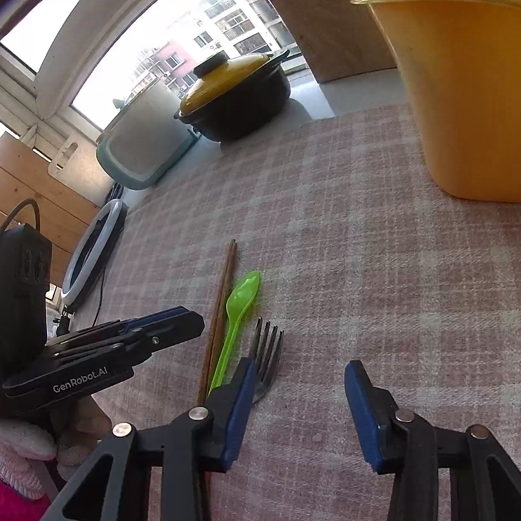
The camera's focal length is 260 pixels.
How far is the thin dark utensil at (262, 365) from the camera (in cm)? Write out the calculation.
Physical span ~ 5.4 cm
Opposite edges: (255, 404), (270, 323)
Span in the image = sqrt((270 - 255)**2 + (404 - 323)**2) = 82 px
Distance from the camera = focal length * physical span / span in the image = 260 * 5.4 / 82 = 17.1 cm
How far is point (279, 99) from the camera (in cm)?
27.5
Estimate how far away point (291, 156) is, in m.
0.235
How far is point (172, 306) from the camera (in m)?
0.231
